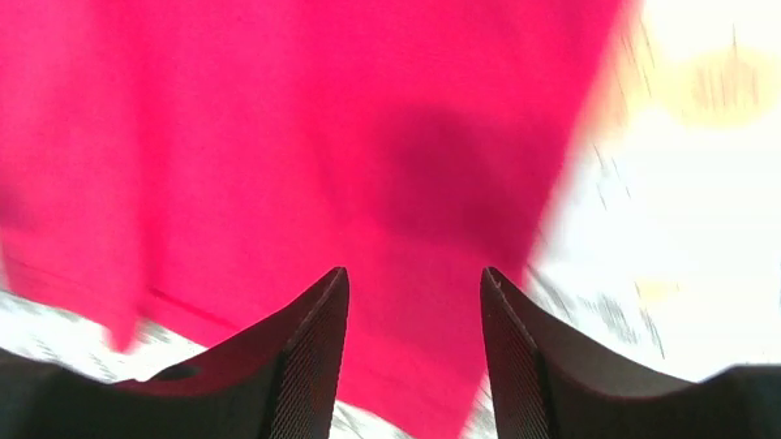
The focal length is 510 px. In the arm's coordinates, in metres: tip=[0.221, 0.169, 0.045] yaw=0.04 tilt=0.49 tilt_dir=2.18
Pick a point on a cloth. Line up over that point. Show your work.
Cloth: at (274, 90)
Spot straight below the gripper: (438, 232)
Gap right in the picture ≈ -0.056 m
Gap up in the picture ≈ 0.045 m
Picture right, in the arm's axes = (cos(yaw), sin(yaw)) = (cos(0.04), sin(0.04)) = (0.999, 0.040)
Picture up, in the arm's axes = (-sin(yaw), cos(yaw)) = (-0.040, 0.999)
Move = gap right · picture right + gap up · picture up = -0.056 · (0.999, 0.040) + 0.045 · (-0.040, 0.999) = (-0.058, 0.043) m
Target = tip + move = (0.221, 0.169) + (-0.058, 0.043) = (0.163, 0.212) m
Length of the move = √((-0.058)² + 0.043²) = 0.072 m
Lined up before moving (within 0.02 m)? 0.072 ≥ 0.02, so no
